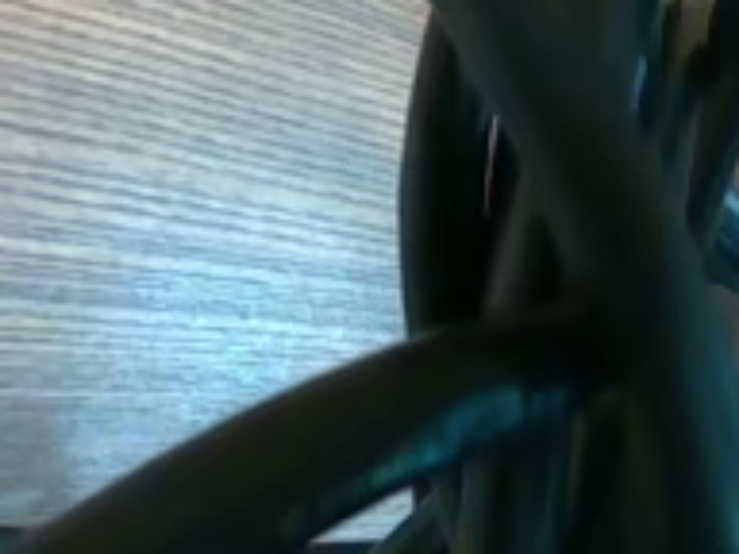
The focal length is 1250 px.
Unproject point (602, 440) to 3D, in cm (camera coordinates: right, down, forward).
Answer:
(1.4, 1.0, 7.4)

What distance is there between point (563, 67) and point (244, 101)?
0.20 metres

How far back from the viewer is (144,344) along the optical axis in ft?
0.84

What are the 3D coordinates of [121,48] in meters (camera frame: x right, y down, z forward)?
(-0.046, -0.044, 0.247)

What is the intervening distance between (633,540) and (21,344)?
183 millimetres

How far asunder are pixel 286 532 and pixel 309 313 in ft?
0.72

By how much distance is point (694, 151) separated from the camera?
86 millimetres

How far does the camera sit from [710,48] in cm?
8.7

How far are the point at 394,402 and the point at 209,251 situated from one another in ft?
0.66

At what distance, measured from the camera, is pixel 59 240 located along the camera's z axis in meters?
0.24

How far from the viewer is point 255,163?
0.890 feet

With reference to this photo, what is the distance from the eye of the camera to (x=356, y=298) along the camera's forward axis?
294 mm

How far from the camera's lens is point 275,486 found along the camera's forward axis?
6.6cm

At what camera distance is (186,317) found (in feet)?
0.86

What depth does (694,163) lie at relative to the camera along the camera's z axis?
86 millimetres

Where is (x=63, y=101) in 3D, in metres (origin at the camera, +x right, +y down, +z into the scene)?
(-0.054, -0.032, 0.240)
